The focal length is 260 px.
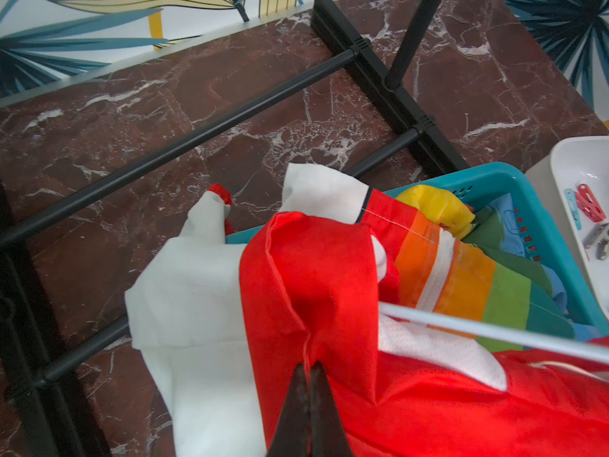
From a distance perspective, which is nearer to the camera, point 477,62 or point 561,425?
point 561,425

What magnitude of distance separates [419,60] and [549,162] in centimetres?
25.7

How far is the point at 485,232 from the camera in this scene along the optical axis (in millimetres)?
275

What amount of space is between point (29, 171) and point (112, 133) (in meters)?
0.115

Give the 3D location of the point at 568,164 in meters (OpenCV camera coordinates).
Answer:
(0.403, -0.092, 0.385)

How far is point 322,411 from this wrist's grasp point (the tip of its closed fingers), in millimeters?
26

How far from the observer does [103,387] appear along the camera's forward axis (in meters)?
0.297

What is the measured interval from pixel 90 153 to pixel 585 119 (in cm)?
80.3

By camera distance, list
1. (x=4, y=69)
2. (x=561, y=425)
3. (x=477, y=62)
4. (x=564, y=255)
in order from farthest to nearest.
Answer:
(x=477, y=62) > (x=4, y=69) > (x=564, y=255) > (x=561, y=425)

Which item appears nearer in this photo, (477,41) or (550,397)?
(550,397)

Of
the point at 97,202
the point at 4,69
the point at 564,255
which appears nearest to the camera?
the point at 564,255

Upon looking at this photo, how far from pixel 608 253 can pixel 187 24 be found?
2.400 feet

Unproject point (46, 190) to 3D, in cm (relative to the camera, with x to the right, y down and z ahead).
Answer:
(-34.9, -4.8, 35.0)

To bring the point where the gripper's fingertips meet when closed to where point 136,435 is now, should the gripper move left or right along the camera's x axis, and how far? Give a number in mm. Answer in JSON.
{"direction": "left", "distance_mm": 188}

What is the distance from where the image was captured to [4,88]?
0.391 m

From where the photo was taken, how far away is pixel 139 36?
416 mm

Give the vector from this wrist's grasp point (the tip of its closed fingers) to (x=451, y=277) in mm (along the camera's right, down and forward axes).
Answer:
(114, -14, 105)

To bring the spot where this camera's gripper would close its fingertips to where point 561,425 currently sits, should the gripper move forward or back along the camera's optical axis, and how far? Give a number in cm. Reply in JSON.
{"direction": "forward", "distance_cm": 1.9}

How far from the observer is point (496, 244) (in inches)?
10.70

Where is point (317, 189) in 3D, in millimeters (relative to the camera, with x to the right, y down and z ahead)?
(11, -30, 206)

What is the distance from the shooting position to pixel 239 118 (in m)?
0.364

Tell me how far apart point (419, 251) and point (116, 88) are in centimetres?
48.1

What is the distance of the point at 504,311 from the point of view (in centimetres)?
20.1

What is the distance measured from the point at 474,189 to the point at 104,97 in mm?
530

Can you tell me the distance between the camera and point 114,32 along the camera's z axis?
396 mm

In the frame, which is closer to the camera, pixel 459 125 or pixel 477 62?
pixel 459 125

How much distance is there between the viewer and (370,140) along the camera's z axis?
401 millimetres
